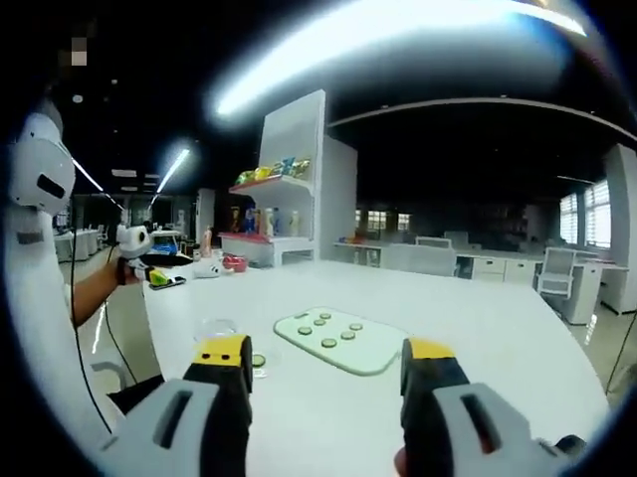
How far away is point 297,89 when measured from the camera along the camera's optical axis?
2.419 m

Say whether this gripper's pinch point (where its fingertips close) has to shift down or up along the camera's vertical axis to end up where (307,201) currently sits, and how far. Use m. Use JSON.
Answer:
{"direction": "up", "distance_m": 0.311}

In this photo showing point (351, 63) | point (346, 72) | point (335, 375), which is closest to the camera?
point (335, 375)

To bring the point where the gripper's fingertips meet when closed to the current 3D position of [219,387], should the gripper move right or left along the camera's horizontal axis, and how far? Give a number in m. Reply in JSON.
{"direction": "left", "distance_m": 0.052}

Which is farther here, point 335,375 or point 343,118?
point 343,118

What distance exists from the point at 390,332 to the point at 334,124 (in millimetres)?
3589

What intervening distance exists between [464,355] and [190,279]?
3.227 ft

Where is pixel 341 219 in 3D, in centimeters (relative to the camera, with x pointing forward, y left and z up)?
(365.2, -21.9, 34.4)

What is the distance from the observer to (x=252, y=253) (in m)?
1.253

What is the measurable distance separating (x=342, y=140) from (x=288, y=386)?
13.761 feet

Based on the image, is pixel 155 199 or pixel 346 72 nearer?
pixel 346 72

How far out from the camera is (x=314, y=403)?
0.746ft

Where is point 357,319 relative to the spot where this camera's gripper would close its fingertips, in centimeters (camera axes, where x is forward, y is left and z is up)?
(39.1, -6.3, -15.6)

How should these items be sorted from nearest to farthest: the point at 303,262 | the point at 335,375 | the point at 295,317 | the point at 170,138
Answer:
the point at 335,375 → the point at 295,317 → the point at 303,262 → the point at 170,138

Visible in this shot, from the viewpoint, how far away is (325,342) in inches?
15.44

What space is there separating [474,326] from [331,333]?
0.378m

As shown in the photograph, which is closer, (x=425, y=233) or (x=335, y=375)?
(x=335, y=375)

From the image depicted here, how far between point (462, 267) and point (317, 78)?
10.021 ft

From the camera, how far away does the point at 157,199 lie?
4871 mm

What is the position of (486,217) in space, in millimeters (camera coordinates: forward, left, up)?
(2990, -2811, 390)

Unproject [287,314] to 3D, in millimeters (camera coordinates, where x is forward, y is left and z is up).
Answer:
(541, 115, -208)

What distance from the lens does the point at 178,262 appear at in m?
0.401

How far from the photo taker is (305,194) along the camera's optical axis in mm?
1401

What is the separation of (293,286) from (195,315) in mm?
414

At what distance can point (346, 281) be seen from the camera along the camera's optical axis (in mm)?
926

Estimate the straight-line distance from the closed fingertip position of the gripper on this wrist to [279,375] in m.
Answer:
0.253

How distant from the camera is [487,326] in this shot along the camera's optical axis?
408 millimetres
